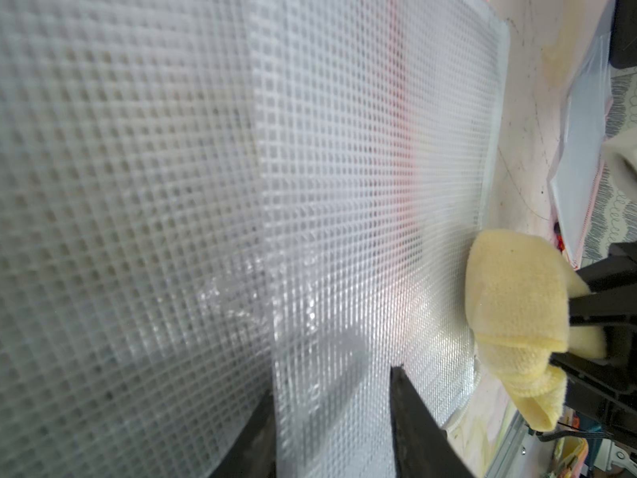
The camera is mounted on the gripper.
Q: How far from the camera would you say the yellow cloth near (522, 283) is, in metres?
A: 0.135
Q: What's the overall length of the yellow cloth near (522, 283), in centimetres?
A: 8.0
